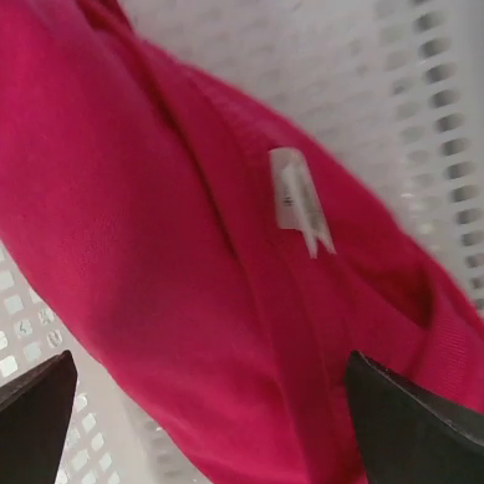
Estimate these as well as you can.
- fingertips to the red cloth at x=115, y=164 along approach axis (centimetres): 2.7
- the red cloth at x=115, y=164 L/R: left
